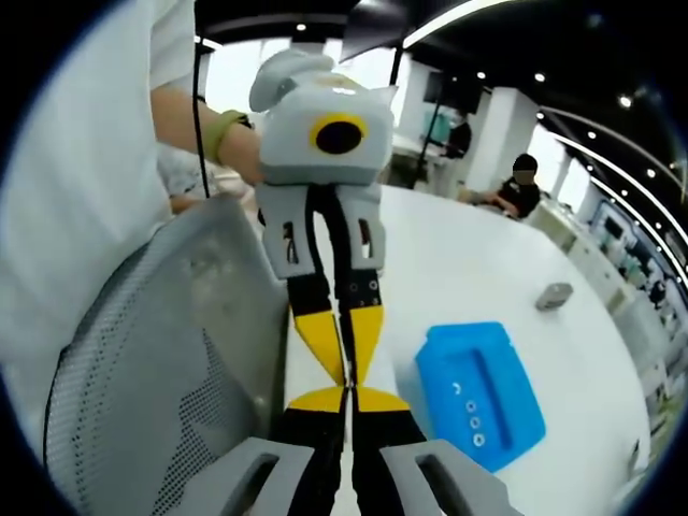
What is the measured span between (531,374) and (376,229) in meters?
0.343

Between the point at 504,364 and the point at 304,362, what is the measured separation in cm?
24.2

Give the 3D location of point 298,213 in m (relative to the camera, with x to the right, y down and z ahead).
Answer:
(-0.029, -0.037, 0.131)

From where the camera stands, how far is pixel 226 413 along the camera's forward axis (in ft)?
0.537

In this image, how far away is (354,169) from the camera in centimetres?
12.6

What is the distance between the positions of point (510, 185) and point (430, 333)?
215.9 cm

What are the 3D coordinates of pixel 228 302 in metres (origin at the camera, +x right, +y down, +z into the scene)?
(-0.117, 0.027, 0.203)

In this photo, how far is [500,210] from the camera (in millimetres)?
1645

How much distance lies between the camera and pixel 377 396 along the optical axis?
93mm

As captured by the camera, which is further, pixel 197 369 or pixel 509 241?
pixel 509 241

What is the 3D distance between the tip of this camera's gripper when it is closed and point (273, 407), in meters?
0.139

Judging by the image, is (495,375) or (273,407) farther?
(495,375)

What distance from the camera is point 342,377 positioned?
123mm

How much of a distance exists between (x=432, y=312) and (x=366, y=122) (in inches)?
11.14

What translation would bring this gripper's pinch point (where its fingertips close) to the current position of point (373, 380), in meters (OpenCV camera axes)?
(0.025, 0.051, 0.101)

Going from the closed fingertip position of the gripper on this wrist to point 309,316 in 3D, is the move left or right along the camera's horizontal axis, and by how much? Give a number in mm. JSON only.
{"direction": "left", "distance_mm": 25}

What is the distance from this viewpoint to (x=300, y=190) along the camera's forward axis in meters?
0.133

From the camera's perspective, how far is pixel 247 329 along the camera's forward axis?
0.726 feet

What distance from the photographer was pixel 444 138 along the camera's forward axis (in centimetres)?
144.8

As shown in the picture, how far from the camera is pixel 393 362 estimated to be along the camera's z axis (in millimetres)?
246

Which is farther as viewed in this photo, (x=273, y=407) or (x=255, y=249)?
(x=255, y=249)

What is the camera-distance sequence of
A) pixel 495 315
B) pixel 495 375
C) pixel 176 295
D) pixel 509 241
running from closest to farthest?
pixel 176 295
pixel 495 375
pixel 495 315
pixel 509 241

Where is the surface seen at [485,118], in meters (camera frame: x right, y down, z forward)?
(2.654, -3.000, 2.993)

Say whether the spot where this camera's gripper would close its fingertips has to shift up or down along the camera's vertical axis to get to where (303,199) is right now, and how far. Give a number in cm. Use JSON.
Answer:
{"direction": "up", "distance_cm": 10.8}

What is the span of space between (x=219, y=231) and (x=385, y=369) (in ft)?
0.741

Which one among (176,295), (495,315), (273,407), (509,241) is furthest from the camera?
(509,241)

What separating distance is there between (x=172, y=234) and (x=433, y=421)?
300 millimetres
